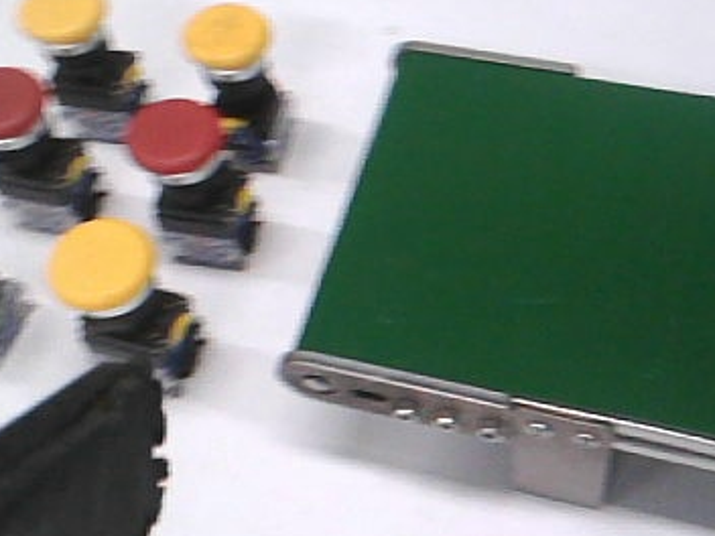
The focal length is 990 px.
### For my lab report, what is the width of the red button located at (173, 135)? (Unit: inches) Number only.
1.4

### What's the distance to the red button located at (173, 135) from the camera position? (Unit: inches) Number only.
15.3

